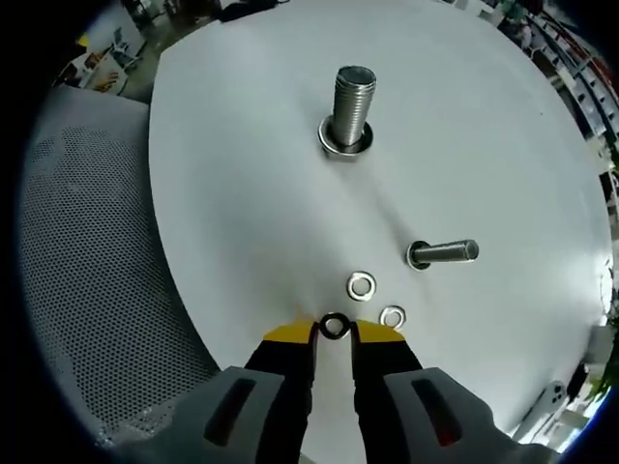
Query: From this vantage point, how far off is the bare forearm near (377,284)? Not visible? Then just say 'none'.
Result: none
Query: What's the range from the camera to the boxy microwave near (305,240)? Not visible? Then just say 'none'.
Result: none
